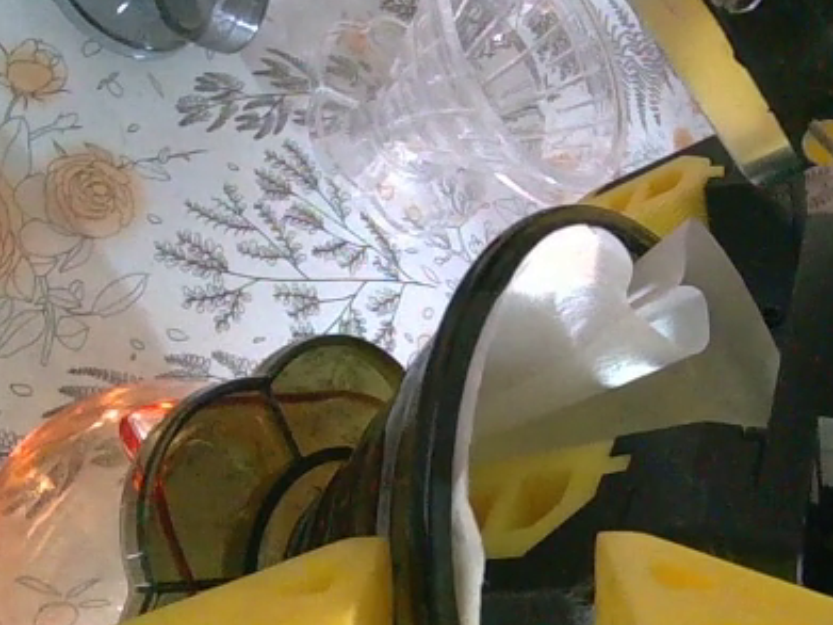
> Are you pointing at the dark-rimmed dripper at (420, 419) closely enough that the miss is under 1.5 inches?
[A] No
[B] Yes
B
